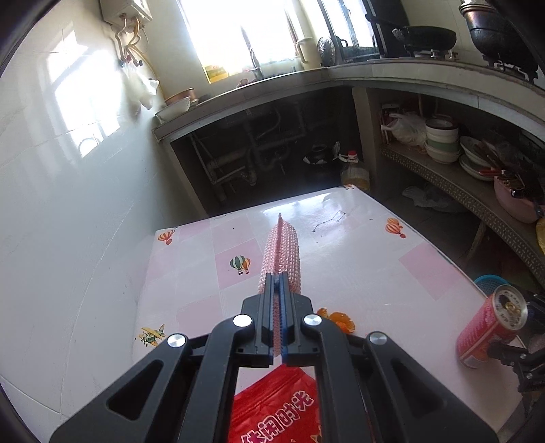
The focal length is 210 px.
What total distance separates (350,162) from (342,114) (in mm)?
509

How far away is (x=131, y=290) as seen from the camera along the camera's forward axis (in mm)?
407

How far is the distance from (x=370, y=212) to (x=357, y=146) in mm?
914

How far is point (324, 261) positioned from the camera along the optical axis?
0.341 m

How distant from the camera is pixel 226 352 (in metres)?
0.060

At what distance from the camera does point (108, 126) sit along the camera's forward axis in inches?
18.12

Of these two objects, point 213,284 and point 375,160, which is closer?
point 213,284

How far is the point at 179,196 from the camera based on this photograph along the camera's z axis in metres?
0.967

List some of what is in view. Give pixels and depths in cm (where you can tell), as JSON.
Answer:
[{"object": "can", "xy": [491, 329]}, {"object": "pink bubble-wrap pouch", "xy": [281, 250], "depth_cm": 14.8}]

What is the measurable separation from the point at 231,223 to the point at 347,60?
1.328 metres

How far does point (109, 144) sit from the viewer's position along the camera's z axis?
46.2 centimetres

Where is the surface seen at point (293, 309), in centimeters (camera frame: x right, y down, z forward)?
(1.0, 3.6, 8.9)

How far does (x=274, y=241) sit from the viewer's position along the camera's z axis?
0.514 ft

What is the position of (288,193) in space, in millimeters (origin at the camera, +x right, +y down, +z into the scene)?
(114, -253, 1448)

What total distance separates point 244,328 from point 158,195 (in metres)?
0.822

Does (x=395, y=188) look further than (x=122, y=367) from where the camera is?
Yes

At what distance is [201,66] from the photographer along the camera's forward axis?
42.90 inches
